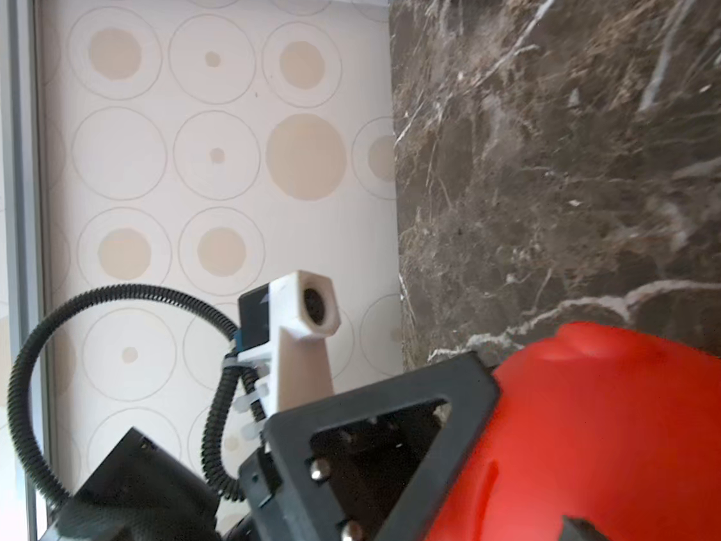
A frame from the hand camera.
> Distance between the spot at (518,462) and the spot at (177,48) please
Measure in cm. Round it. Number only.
58
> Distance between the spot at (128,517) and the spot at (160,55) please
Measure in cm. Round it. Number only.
51
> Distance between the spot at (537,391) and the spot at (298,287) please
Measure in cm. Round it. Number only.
13
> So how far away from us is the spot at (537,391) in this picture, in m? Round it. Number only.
0.12
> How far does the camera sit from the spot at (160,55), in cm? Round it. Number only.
53
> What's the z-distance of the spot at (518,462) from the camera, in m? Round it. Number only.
0.12
